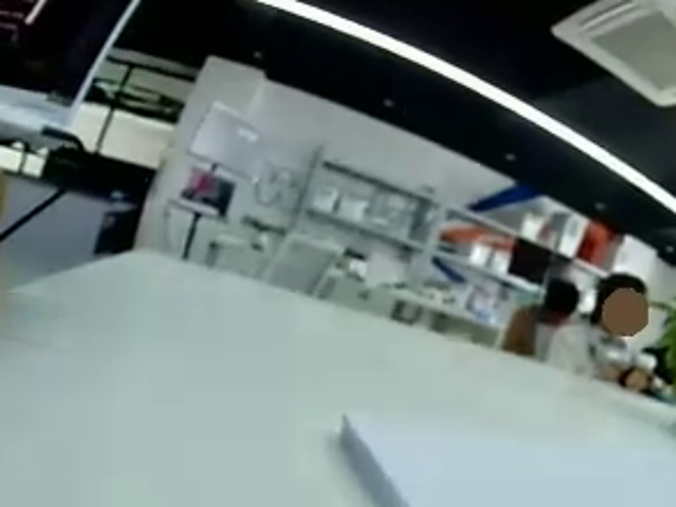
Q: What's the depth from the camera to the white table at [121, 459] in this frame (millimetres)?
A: 211 millimetres
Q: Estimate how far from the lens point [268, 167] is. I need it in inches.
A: 211.6 inches
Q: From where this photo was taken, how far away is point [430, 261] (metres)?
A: 5.522 metres
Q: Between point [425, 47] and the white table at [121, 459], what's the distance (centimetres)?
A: 388.4 centimetres
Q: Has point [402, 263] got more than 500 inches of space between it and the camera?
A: Nope
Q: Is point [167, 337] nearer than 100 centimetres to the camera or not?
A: Yep
